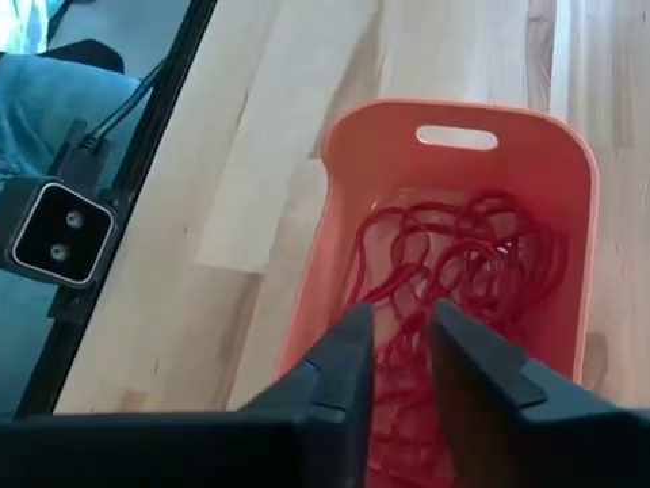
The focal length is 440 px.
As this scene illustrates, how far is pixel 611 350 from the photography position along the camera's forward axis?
0.172m

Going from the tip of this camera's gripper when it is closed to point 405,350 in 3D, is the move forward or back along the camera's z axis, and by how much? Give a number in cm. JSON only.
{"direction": "forward", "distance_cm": 8.2}

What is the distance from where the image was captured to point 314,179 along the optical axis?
243 millimetres

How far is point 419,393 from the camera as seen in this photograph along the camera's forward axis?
183 millimetres

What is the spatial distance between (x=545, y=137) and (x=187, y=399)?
0.197 m

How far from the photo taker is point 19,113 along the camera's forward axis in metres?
0.448

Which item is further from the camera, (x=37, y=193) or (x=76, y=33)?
(x=76, y=33)

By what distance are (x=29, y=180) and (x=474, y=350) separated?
0.758 feet

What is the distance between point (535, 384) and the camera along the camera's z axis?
62 millimetres

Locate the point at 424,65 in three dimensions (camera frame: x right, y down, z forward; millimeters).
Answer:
(58, -103, 250)

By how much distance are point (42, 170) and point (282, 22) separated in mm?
294

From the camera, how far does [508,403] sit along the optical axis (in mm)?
59

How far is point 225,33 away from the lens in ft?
0.999

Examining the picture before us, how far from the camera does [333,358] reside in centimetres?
7.3

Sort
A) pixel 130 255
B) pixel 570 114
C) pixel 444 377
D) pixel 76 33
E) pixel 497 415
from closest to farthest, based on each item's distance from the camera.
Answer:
pixel 497 415
pixel 444 377
pixel 570 114
pixel 130 255
pixel 76 33

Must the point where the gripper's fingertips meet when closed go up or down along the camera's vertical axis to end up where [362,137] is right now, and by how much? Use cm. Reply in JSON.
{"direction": "up", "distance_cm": 6.3}

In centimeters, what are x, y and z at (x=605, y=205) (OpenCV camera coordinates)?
(13.1, -1.8, 19.3)

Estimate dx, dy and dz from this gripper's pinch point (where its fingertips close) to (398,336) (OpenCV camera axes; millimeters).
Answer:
(13, 22, 86)

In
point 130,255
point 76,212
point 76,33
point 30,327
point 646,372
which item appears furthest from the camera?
point 76,33

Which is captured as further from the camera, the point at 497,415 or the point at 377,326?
the point at 377,326

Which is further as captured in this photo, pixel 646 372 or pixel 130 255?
pixel 130 255

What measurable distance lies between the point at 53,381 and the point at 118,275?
0.205 feet

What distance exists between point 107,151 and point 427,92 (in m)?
0.188

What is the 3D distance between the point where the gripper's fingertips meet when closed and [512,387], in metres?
0.046

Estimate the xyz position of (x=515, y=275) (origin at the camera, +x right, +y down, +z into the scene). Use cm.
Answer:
(8.5, 1.4, 18.9)

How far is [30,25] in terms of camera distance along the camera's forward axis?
176.7 cm

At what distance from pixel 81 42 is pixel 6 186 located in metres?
0.535
